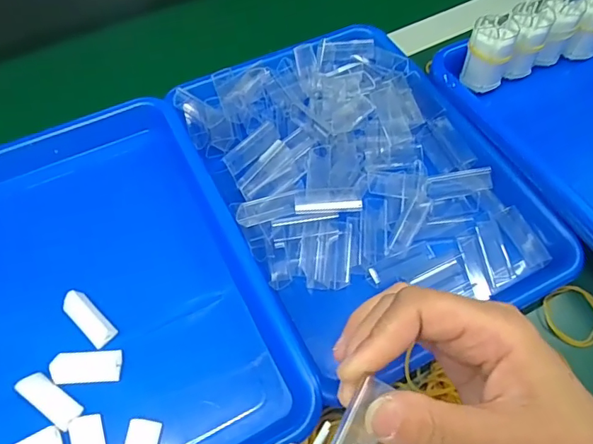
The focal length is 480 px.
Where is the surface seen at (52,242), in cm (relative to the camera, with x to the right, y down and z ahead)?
(-21.2, 1.7, 41.6)

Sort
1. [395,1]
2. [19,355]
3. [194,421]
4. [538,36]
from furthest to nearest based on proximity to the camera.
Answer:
[395,1] → [538,36] → [19,355] → [194,421]

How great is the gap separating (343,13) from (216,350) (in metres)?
0.997

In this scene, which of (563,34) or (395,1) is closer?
(563,34)

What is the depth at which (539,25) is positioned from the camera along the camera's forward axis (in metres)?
0.443

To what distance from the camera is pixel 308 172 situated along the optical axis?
42.0cm

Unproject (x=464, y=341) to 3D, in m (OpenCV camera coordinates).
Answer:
(0.069, 0.049, 0.198)

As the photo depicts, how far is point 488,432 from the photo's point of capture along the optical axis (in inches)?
7.10

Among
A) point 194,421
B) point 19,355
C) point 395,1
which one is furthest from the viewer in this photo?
point 395,1

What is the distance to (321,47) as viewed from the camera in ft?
1.583

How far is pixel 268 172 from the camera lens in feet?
1.410

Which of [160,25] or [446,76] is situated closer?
[446,76]

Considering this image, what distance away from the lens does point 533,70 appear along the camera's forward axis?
495 millimetres

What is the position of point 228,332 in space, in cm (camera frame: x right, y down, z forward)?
(-5.2, 8.4, 36.6)

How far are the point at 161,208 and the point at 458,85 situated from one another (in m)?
0.299

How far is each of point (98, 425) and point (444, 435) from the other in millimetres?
247

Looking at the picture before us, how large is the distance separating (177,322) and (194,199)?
0.366ft

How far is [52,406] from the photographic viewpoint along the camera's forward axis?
0.325 m

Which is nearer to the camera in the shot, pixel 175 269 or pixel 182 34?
pixel 175 269

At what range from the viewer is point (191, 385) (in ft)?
1.137

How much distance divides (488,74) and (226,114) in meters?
0.255

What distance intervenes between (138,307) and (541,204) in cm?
33.9

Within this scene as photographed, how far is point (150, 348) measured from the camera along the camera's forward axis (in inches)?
14.11
